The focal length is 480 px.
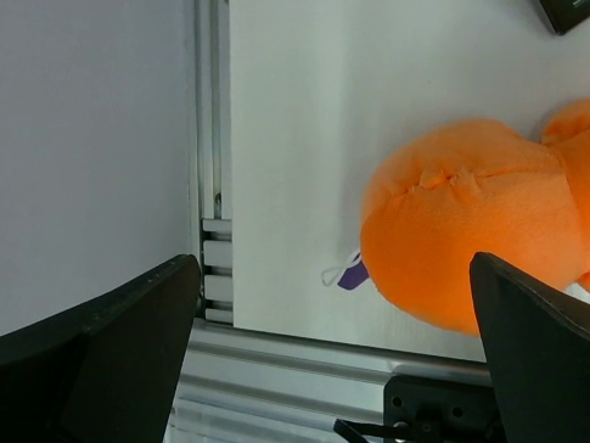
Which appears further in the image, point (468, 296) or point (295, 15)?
point (295, 15)

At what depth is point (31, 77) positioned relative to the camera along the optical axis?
32.2 cm

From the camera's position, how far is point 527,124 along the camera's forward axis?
10.88 inches

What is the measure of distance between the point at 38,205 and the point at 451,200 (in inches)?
10.74

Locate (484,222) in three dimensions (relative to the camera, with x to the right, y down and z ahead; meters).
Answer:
(0.083, 0.000, 0.201)

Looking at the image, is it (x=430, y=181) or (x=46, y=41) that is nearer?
(x=430, y=181)

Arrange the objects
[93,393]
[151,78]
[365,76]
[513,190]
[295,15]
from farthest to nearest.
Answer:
[151,78], [295,15], [365,76], [513,190], [93,393]

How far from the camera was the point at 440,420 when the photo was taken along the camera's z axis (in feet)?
1.025

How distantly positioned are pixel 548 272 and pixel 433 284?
5.1 centimetres

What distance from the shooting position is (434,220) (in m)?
0.212

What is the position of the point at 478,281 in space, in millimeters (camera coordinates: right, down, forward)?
(55, 18, 139)

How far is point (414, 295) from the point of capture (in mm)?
231

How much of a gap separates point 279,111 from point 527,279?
0.271 metres

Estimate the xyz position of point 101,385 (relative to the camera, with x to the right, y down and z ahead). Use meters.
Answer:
(-0.036, 0.031, 0.093)

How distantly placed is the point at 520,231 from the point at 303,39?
217 mm

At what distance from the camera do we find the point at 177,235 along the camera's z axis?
0.444 m

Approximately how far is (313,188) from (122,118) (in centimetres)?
16.7

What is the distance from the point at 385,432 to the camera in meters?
0.327

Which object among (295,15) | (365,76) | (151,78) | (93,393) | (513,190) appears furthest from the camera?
(151,78)

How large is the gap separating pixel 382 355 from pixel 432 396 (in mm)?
42

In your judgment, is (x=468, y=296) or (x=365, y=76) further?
(x=365, y=76)

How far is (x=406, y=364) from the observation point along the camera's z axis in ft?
1.070

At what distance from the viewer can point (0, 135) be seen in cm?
30.8
